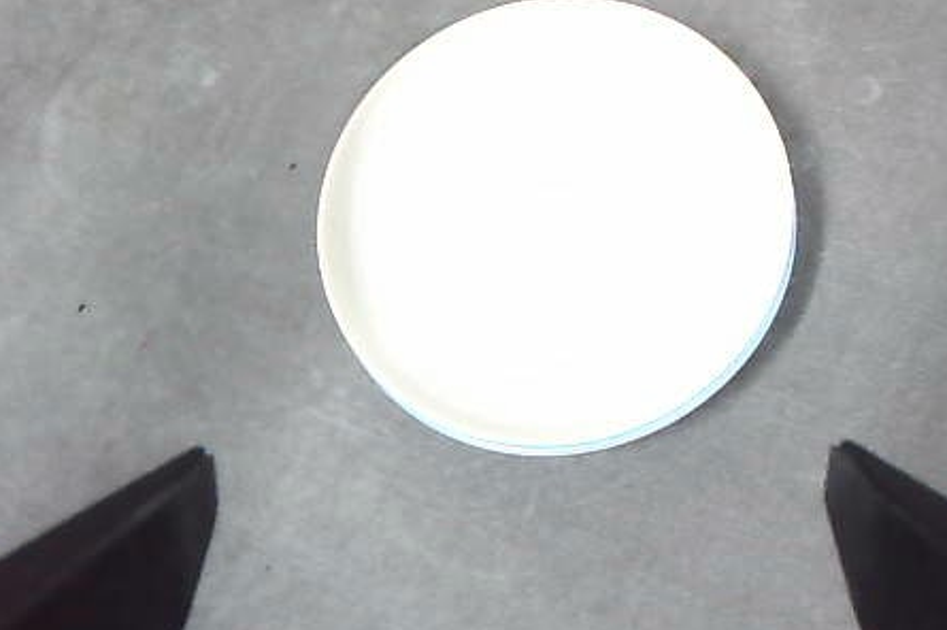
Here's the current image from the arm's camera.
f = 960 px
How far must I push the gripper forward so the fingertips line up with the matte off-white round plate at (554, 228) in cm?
30.2 cm
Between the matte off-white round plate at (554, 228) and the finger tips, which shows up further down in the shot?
The finger tips
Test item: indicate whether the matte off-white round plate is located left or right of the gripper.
Right
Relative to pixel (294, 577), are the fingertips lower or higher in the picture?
Higher
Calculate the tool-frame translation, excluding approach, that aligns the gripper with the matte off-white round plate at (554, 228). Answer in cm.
Right 1.5 cm / down 7.7 cm
